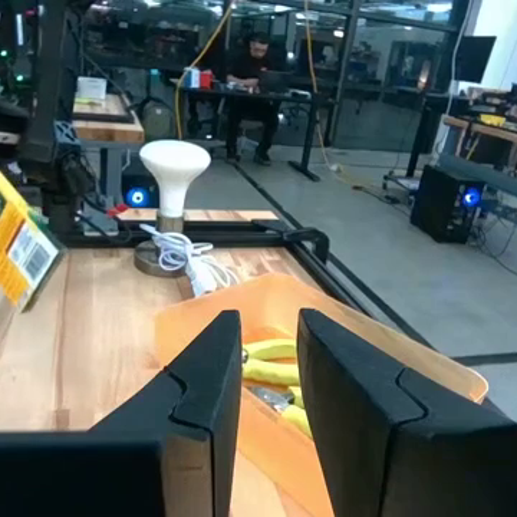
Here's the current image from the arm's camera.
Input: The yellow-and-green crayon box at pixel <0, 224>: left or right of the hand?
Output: Hmm, left.
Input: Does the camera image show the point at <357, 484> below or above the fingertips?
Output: The point at <357, 484> appears below the fingertips in the camera image.
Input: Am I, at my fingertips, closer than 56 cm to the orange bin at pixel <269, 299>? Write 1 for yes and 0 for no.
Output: 1
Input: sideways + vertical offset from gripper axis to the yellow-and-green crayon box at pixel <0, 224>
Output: Move 18.8 cm left and 4.9 cm down.
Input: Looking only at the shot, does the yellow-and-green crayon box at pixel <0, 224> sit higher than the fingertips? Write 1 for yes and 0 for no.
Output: 1.
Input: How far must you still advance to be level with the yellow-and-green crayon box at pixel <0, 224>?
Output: Approx. 24.5 cm.
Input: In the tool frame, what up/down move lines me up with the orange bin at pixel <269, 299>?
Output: Move 18.8 cm down.
